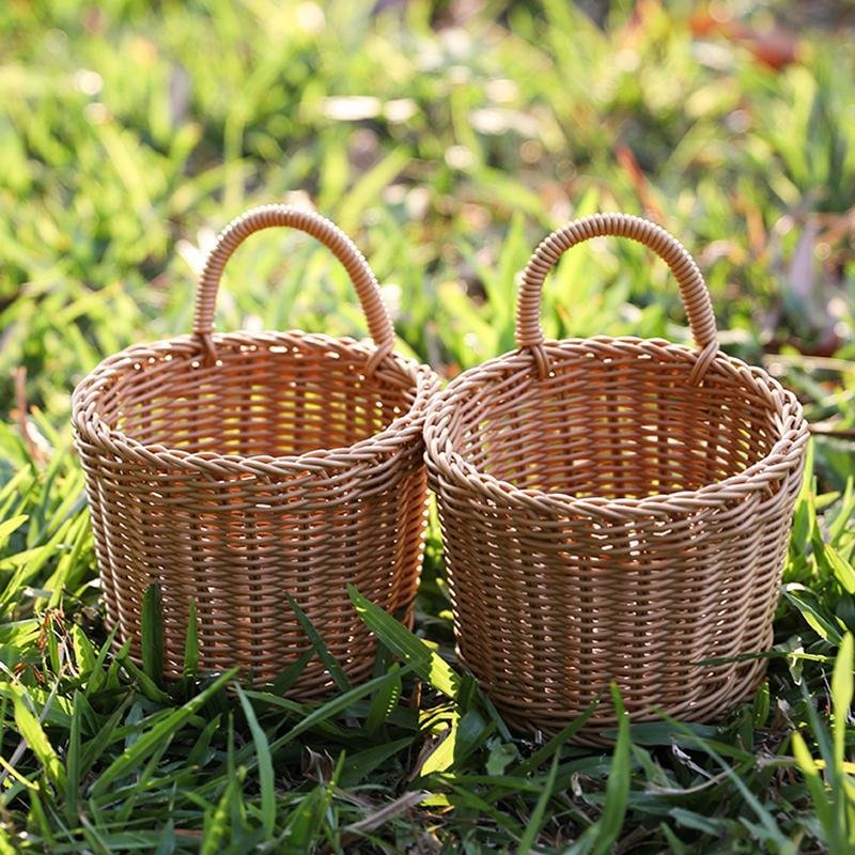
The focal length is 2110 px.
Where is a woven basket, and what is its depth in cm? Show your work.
Pixel: (613, 510)
Edge pixels: (613, 724), (618, 215)
Size in pixels = √((618 − 613)² + (724 − 215)²) = 509 px
Real size ≈ 20.9 cm
Depth = focal length × real size / size in pixels = 2110 × 20.9 / 509 = 86.6 cm
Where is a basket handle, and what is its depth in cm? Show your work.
Pixel: (315, 231)
Edge pixels: (208, 254), (377, 286)
Size in pixels = √((377 − 208)² + (286 − 254)²) = 172 px
Real size ≈ 7.7 cm
Depth = focal length × real size / size in pixels = 2110 × 7.7 / 172 = 94.5 cm
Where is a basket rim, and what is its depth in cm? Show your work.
Pixel: (613, 506)
Edge pixels: (424, 438), (806, 441)
Size in pixels = √((806 − 424)² + (441 − 438)²) = 382 px
Real size ≈ 15.2 cm
Depth = focal length × real size / size in pixels = 2110 × 15.2 / 382 = 84.0 cm
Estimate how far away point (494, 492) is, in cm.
83.3
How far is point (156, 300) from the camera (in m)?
1.256
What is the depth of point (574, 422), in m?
0.980
